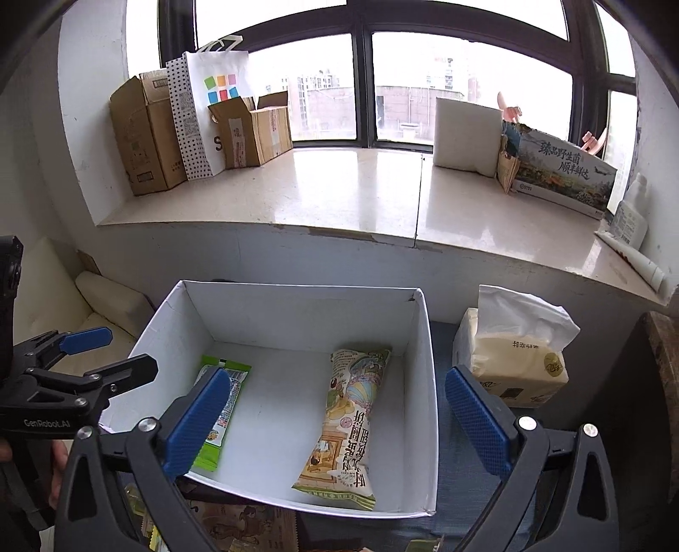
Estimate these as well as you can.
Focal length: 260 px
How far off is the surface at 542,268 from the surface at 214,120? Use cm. Measured point to point, the surface at 214,120 and the surface at 542,268 are 81.8 cm apart.
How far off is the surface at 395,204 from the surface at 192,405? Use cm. Measured point to point, the surface at 192,405 and the surface at 395,204 are 38.5 cm apart.
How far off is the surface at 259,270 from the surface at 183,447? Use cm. Measured point to point, the surface at 183,447 and the surface at 259,270 are 38.5 cm apart.
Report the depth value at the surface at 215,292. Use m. The camera sees the surface at 215,292 at a depth of 0.292 m.
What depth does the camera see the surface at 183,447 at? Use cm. The depth of the surface at 183,447 is 6.3 cm.
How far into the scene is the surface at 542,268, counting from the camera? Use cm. From the lens, the surface at 542,268 is about 26.1 cm away.
